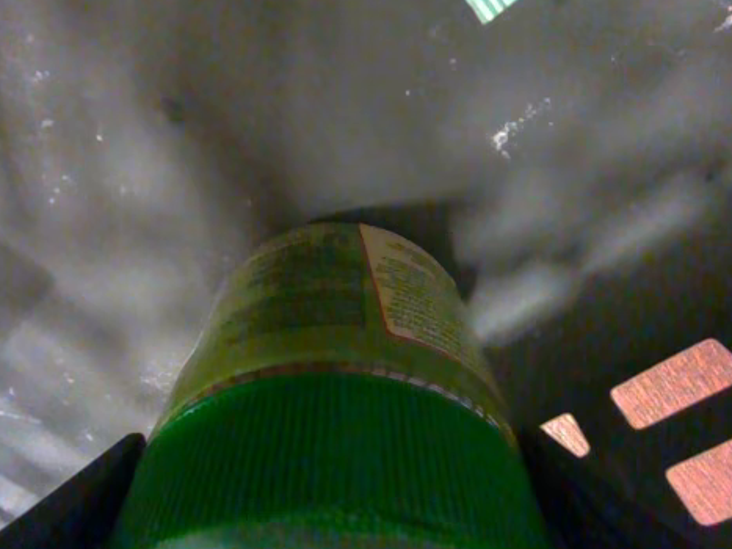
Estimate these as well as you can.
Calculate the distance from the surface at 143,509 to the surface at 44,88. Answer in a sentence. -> The segment joining the surface at 143,509 and the surface at 44,88 has a length of 101mm.
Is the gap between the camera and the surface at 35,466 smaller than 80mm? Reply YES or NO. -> NO
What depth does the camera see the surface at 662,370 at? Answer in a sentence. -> The distance from the camera to the surface at 662,370 comes out to 144mm.
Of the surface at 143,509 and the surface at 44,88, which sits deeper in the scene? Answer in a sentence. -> In this photo, of the surface at 143,509 and the surface at 44,88, the more distant one is the surface at 44,88.
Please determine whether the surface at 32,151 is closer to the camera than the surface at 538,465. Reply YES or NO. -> NO
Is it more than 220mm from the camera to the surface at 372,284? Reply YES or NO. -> NO
